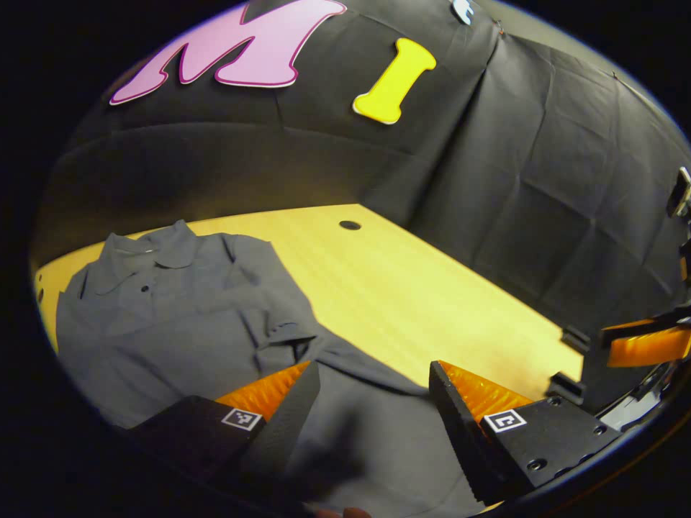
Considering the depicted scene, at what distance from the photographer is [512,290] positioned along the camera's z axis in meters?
0.619

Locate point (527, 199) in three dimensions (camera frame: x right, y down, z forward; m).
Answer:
(0.571, -0.225, 0.545)

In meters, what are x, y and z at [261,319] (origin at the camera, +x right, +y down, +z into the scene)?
(-0.090, 0.071, 0.225)

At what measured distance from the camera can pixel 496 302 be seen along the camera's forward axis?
41.2cm

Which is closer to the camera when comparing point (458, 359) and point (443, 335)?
point (458, 359)

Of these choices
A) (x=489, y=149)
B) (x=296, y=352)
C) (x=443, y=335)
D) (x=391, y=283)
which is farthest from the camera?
(x=489, y=149)

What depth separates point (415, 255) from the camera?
1.679 feet

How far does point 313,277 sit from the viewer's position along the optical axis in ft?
1.228

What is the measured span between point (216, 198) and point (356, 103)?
0.379 m

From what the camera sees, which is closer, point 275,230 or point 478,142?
point 275,230

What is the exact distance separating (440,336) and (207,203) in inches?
20.66

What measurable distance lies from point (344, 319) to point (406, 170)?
58.1cm

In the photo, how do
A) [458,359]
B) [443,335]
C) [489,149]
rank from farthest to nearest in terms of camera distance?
[489,149], [443,335], [458,359]

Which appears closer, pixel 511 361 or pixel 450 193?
pixel 511 361

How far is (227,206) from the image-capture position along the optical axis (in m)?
0.456

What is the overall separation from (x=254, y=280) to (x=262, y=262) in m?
0.053

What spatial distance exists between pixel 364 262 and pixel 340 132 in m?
0.340

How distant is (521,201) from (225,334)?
82.3 centimetres

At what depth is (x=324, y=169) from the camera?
1.722 ft

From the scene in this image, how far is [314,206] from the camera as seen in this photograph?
62.2cm

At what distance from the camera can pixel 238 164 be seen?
1.272ft

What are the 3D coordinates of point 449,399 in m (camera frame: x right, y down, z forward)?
(0.047, 0.077, 0.083)

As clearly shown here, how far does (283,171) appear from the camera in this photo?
0.467 m
